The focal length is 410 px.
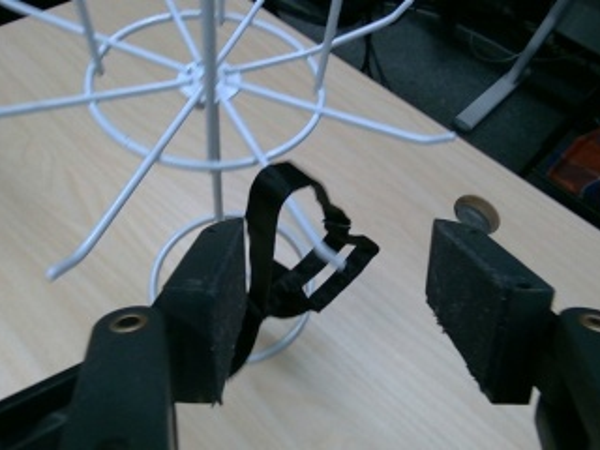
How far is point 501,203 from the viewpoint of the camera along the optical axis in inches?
16.98

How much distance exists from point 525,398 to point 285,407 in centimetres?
25.3

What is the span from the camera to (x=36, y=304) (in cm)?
31.7

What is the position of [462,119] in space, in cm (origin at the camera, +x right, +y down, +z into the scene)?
(54.5, -35.6, 135.8)

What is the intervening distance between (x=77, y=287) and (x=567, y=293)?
438 mm

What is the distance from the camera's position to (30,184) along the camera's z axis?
37.1cm

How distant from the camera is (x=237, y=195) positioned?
1.289ft

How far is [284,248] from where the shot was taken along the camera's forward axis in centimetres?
36.9

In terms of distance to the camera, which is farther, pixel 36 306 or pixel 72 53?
pixel 72 53

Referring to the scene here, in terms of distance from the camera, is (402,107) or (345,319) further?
(402,107)

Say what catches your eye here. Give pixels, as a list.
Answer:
- strap [282,240]

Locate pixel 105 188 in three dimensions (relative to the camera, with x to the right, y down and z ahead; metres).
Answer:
(-0.180, -0.034, 0.378)

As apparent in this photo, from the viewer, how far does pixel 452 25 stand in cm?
166.2

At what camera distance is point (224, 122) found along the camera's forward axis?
43.9 centimetres

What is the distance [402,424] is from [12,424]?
0.977 feet

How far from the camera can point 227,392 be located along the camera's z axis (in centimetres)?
30.1

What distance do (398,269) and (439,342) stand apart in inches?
2.83

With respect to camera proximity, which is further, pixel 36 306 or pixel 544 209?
pixel 544 209
